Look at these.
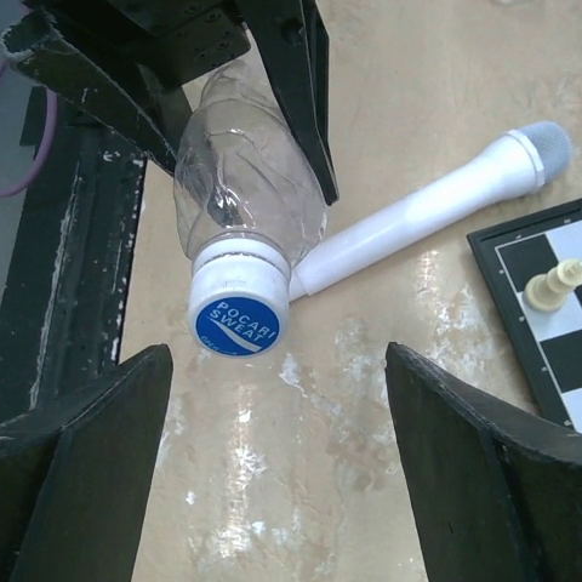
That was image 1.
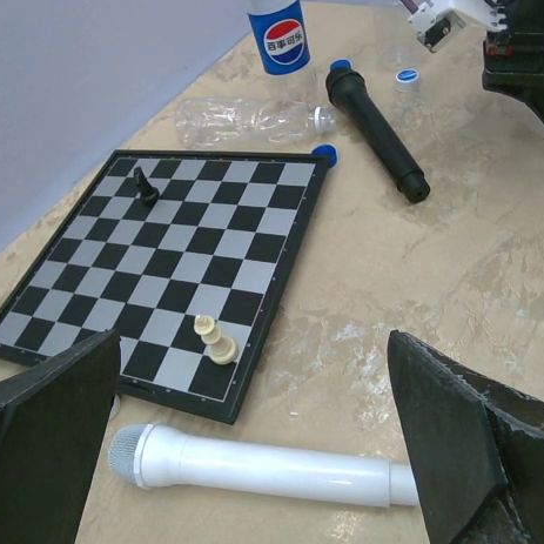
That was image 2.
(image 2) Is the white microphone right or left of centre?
left
